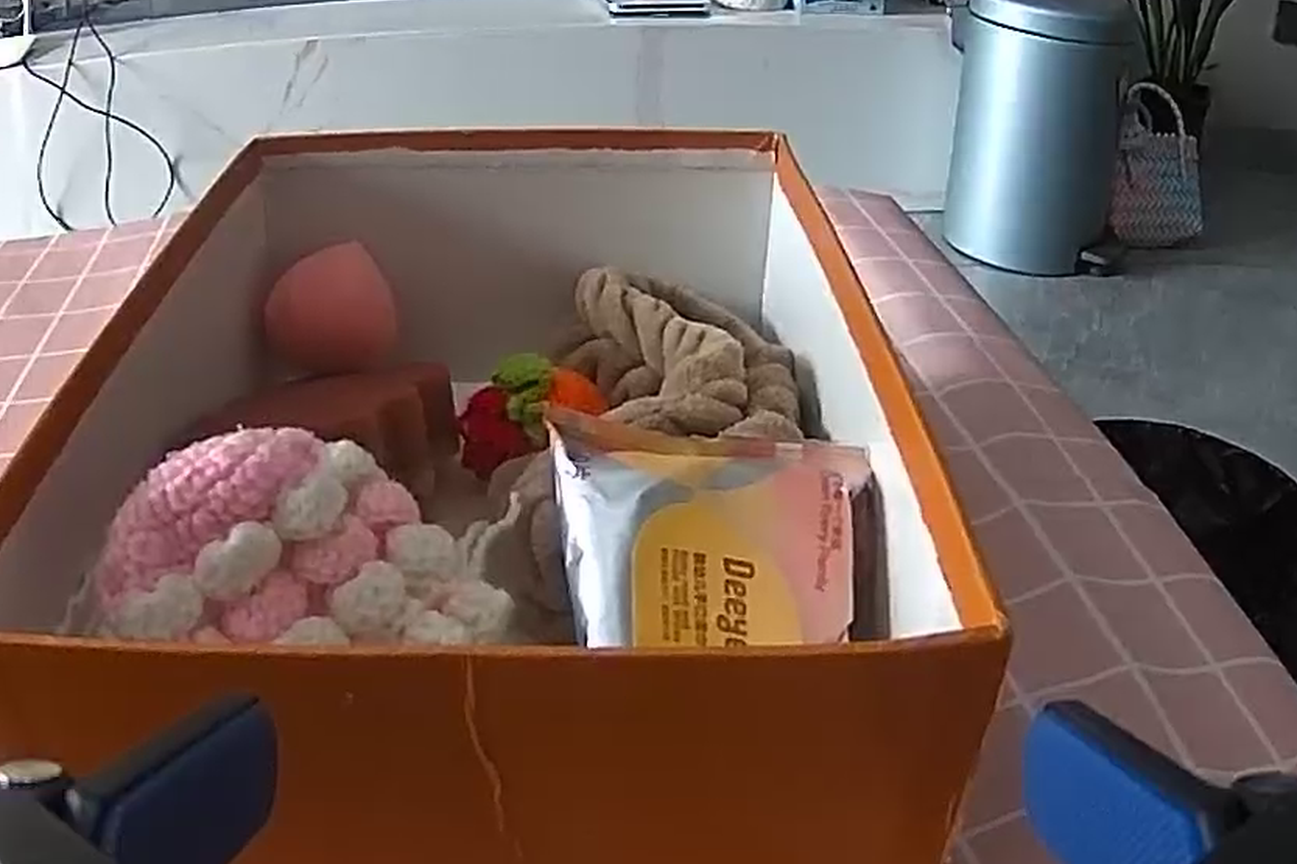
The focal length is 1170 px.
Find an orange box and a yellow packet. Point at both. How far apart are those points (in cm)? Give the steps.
Orange box: pixel (486, 819), depth ≈ 22.1 cm
Yellow packet: pixel (693, 537), depth ≈ 28.0 cm
Gap in the image plane ≈ 6.7 cm
Depth gap = 28.0 - 22.1 = 5.9 cm
Straight-line distance = √(gap in the image plane² + depth gap²) = √(6.7² + 5.9²) = 8.9 cm
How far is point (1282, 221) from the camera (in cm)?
183.9
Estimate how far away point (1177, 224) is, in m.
1.684
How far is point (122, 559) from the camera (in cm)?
24.5
